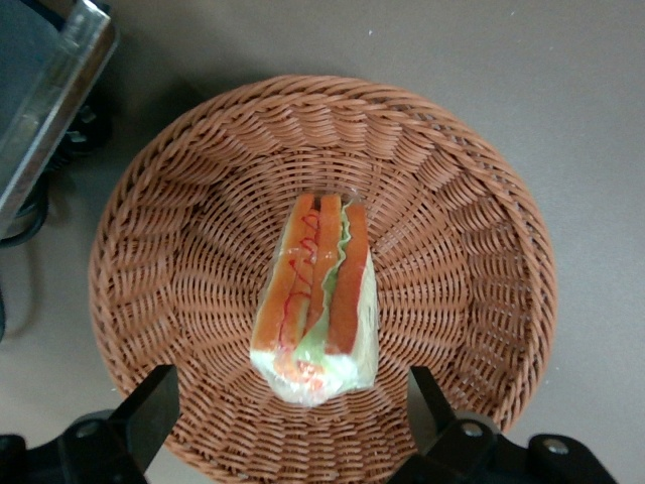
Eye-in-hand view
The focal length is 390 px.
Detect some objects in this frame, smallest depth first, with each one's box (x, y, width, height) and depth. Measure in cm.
wrapped hot dog sandwich: [250, 194, 128, 212]; 16.3 cm
brown wicker basket: [90, 76, 466, 407]; 28.1 cm

